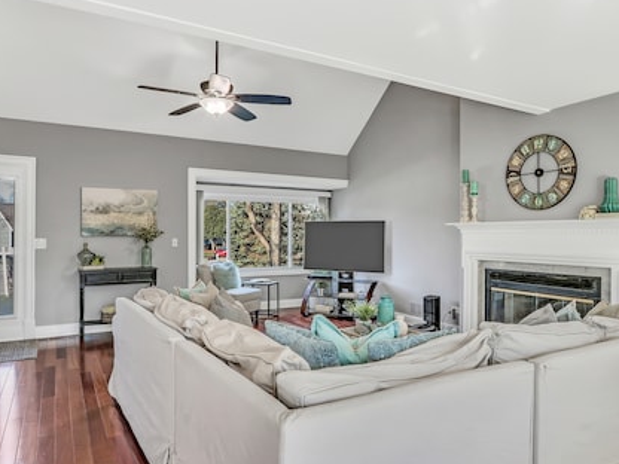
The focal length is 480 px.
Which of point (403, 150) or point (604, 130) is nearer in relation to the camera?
point (604, 130)

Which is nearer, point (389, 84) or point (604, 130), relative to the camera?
point (604, 130)

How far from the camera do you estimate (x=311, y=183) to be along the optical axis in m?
7.27

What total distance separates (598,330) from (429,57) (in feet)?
6.22

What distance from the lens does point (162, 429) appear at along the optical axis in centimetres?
228

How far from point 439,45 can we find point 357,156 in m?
4.24

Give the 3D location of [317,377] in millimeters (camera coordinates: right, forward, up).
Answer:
(27, 1452, -437)

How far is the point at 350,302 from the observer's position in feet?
20.3

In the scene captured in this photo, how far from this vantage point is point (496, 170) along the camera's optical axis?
4.68 metres

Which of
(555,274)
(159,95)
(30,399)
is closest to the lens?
(30,399)

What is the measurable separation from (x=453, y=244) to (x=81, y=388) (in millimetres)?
3893

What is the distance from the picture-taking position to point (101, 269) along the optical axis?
552 cm

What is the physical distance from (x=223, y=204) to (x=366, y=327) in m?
4.03

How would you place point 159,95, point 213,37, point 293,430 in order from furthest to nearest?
point 159,95
point 213,37
point 293,430

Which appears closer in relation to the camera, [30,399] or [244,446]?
[244,446]

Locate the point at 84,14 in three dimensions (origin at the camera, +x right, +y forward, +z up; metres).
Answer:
(-2.01, 4.33, 1.95)

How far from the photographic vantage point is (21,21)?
14.2 feet

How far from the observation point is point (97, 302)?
5.78 m

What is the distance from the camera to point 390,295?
6277 millimetres

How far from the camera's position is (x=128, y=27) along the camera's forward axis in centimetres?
452

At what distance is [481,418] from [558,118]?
135 inches

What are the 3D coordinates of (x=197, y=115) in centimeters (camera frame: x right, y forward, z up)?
(-135, 583, 142)

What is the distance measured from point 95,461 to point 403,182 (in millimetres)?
4653
